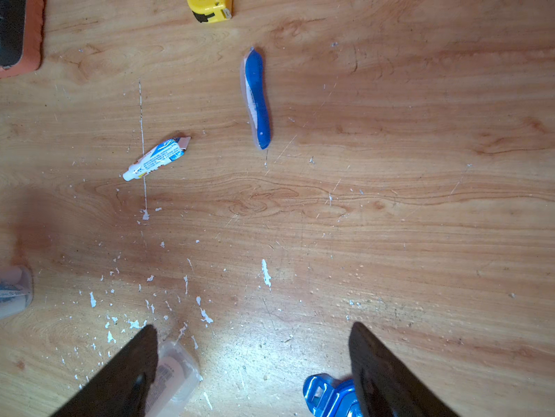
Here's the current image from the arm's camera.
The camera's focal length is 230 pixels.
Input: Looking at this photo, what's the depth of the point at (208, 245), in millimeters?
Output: 276 mm
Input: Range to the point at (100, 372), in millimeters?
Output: 66 mm
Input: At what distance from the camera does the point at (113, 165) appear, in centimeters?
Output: 30 cm
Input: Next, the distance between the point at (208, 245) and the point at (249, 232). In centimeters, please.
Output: 5 cm
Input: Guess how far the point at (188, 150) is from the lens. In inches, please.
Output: 11 in
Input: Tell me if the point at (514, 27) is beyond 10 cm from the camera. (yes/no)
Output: Yes
